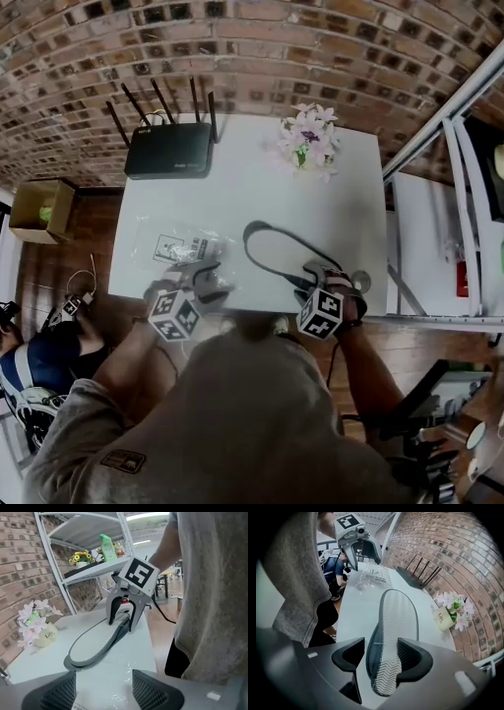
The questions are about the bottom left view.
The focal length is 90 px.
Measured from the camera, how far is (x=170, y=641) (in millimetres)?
1288

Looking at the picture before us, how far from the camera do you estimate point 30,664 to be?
0.619 ft

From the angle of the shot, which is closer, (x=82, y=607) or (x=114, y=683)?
(x=114, y=683)

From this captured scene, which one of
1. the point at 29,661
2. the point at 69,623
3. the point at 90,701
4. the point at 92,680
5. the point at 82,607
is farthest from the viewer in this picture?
the point at 82,607

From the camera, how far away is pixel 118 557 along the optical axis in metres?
0.886

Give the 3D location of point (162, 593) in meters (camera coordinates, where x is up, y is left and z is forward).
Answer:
(0.667, -1.433, 3.365)

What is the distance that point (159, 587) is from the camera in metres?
3.790

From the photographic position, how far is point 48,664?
0.633 feet

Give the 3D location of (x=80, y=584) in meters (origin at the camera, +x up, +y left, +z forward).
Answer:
(0.338, 0.502, 1.005)

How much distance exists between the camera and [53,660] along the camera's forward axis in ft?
0.690

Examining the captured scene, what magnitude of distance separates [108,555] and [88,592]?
667mm

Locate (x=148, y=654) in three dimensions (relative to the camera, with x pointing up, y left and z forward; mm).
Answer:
(-101, -62, 205)

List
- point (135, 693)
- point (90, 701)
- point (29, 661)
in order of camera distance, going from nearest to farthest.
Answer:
point (135, 693)
point (90, 701)
point (29, 661)

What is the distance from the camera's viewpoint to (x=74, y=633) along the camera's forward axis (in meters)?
0.352

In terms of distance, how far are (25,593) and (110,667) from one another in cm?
62.2

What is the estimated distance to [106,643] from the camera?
229mm

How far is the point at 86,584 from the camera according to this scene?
44.74 inches

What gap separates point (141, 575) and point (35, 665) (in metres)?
0.435

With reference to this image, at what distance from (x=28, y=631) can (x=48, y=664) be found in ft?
0.478

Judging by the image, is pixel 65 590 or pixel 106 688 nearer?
pixel 106 688

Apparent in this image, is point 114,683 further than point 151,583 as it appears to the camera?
No

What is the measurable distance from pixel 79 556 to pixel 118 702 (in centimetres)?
87.9

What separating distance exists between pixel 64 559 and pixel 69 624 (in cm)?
74.6
